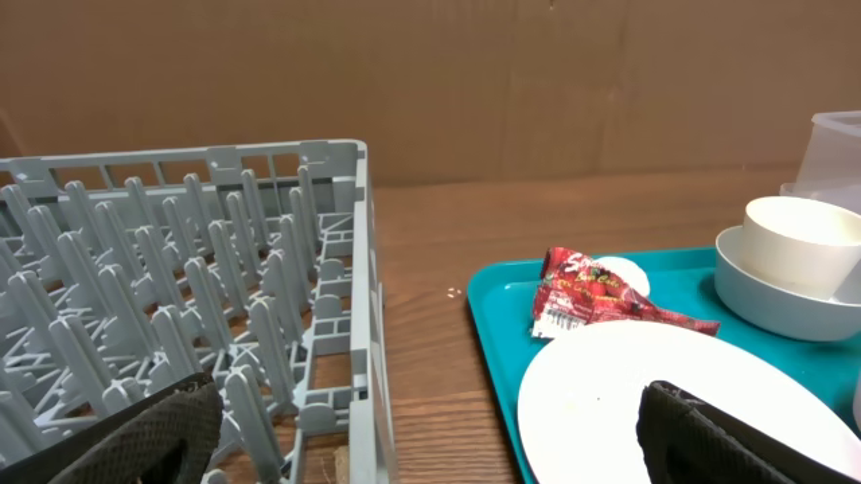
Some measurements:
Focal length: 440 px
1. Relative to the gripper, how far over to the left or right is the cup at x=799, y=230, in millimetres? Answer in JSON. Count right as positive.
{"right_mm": 273}
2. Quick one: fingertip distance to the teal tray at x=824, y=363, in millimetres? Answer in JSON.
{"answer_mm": 366}
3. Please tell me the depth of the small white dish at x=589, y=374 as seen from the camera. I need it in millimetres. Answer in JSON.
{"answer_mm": 298}
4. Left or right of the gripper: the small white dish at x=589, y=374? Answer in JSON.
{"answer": "right"}
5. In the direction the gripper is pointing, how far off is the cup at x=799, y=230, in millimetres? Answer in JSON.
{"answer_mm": 222}
